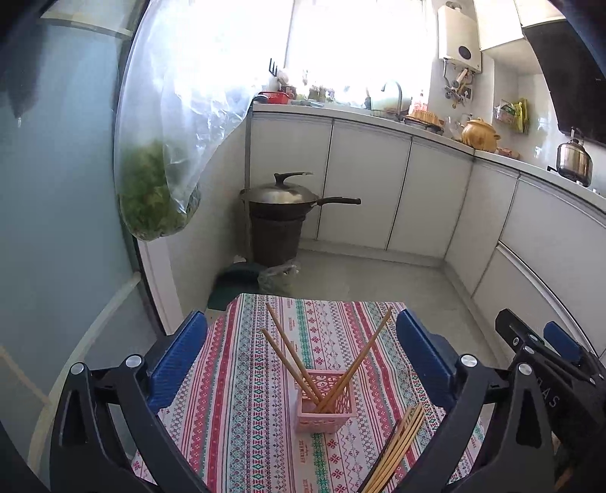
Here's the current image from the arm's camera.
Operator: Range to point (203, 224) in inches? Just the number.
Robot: 29.5
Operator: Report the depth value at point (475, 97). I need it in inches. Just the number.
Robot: 44.2
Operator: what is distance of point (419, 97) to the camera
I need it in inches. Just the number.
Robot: 51.6
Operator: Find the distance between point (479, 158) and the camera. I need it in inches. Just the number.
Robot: 35.8
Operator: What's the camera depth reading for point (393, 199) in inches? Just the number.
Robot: 44.5
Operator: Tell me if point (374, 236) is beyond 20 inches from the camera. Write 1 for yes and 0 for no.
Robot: 1
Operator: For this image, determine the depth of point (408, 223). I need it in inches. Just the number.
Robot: 46.7
